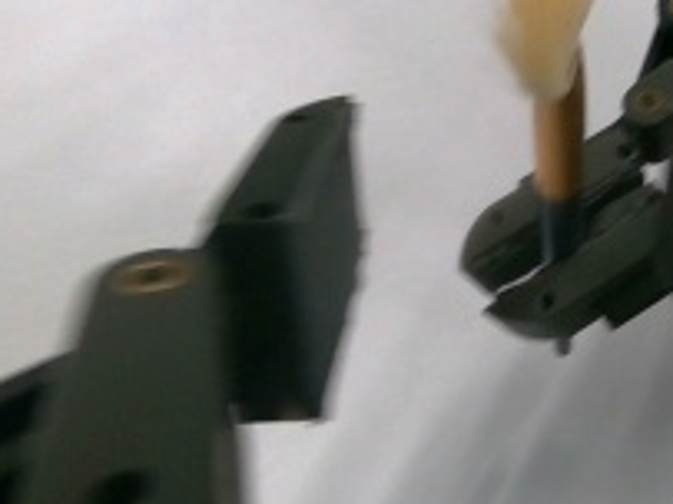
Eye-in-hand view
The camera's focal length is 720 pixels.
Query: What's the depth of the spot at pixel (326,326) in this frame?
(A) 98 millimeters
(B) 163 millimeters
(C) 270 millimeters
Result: A
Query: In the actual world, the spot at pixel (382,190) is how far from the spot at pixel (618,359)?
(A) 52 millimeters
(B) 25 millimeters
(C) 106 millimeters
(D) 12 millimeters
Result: C
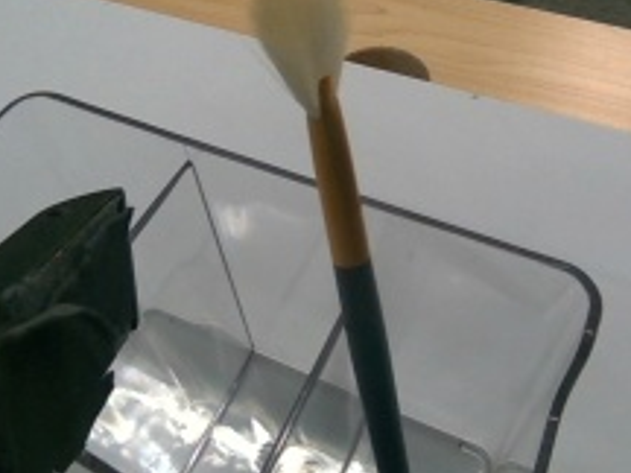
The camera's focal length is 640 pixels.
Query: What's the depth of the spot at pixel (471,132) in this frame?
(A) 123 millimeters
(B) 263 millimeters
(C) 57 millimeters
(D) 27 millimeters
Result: B
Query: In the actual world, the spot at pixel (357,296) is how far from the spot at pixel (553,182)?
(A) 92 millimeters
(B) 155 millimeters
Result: B
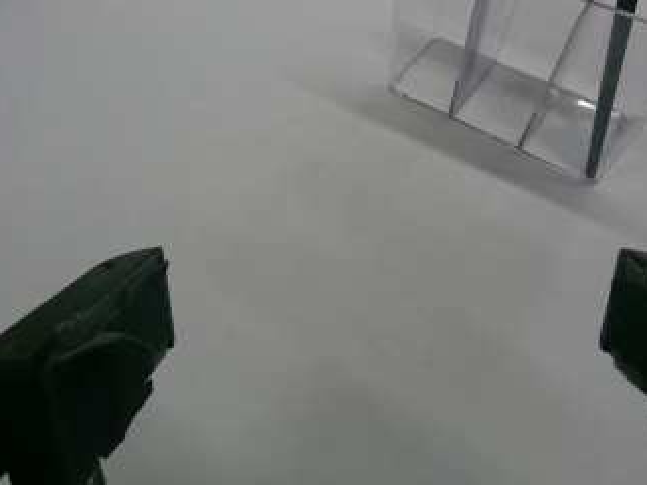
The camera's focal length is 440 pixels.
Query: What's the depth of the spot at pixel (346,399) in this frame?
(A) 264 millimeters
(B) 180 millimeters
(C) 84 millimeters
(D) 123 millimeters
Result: B
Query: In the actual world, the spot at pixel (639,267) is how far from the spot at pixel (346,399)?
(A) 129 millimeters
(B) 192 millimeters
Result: A
